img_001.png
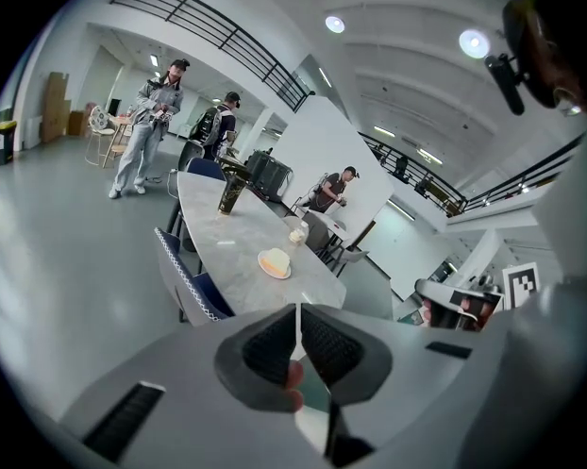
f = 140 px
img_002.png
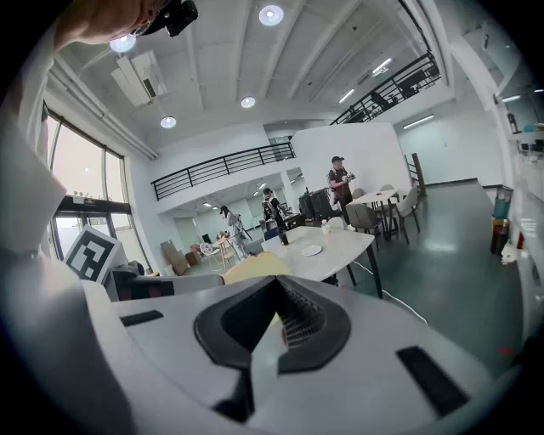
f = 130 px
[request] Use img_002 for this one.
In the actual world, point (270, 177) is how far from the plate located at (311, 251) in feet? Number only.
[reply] 15.9
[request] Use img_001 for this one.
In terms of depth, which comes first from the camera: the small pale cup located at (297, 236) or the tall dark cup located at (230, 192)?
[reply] tall dark cup
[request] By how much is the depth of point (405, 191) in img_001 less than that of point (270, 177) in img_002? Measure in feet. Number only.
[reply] 6.2
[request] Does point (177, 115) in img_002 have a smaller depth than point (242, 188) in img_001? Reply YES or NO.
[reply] NO.
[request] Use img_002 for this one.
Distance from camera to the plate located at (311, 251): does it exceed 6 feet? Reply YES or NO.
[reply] NO.
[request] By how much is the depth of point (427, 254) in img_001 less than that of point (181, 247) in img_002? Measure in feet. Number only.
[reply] 3.0
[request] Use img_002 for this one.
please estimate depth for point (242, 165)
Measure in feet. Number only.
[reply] 15.6
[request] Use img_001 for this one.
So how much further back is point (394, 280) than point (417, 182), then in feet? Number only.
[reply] 3.1
